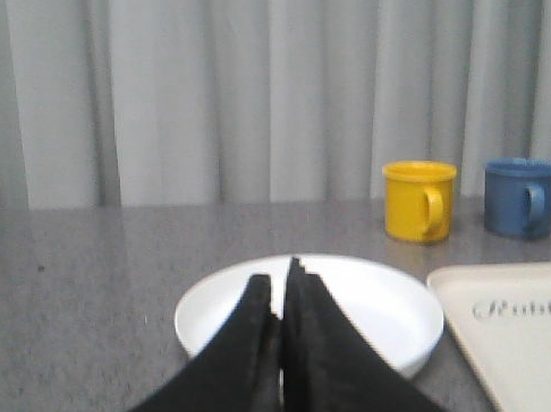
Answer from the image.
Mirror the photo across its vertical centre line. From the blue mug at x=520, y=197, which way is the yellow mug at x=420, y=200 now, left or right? right
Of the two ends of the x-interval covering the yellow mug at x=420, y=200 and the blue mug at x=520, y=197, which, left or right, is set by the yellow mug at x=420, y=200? left
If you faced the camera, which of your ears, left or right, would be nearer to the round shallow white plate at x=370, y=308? left
